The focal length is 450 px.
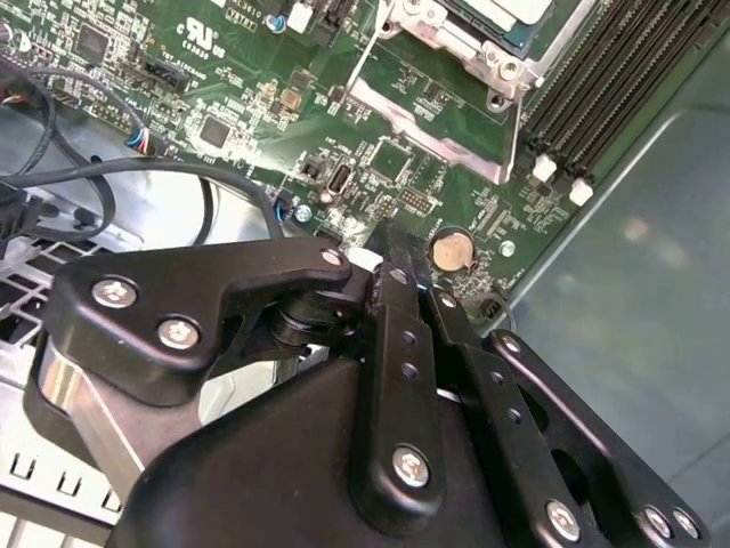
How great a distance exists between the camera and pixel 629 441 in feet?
0.43

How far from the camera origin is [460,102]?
0.20 m

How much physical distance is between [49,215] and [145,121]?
8.1cm

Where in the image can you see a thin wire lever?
(363, 58)

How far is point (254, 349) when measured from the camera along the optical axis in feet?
0.34

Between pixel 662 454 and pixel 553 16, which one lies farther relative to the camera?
pixel 553 16

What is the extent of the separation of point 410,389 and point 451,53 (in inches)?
6.23

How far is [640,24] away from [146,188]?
9.25 inches

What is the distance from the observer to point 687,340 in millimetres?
135

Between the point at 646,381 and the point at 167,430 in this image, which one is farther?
the point at 646,381

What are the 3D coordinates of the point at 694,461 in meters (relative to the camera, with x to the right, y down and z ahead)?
(0.083, 0.048, 0.112)

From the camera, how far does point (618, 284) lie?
0.17 meters

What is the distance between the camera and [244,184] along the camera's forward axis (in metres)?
0.20

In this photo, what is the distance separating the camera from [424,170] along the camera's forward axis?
0.21 metres

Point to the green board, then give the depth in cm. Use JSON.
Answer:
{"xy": [229, 69], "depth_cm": 19.1}

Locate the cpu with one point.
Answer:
[508,13]

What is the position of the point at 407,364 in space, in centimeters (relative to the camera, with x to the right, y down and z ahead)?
(0.8, 1.7, 8.4)

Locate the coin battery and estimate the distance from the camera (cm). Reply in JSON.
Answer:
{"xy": [453, 247], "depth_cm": 21.9}

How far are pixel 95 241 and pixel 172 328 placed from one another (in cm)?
20.1

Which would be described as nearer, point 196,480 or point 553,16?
point 196,480

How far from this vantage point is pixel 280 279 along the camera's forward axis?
0.10 m
